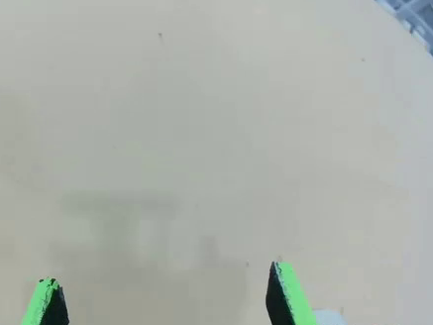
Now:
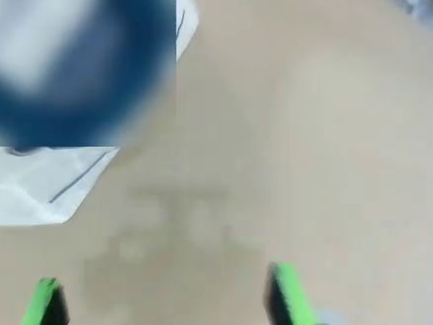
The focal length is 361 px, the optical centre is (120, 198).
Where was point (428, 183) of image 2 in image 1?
[399, 187]
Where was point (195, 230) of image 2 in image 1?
[110, 228]
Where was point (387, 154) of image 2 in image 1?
[353, 150]
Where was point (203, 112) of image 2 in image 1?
[129, 85]
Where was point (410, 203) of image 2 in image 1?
[378, 209]
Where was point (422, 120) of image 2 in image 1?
[393, 116]
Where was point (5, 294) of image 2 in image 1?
out of view
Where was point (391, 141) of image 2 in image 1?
[357, 135]
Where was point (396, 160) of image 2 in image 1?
[363, 157]
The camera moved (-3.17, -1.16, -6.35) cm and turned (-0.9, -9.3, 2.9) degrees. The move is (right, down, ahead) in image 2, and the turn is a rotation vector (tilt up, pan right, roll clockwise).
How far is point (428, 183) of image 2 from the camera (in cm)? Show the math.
Same point in image 1: (399, 187)
Lens distortion: too large to triangulate
Depth ≈ 27.3 cm
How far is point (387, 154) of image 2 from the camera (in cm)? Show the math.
Same point in image 1: (353, 150)
Lens distortion: too large to triangulate
Depth ≈ 28.6 cm
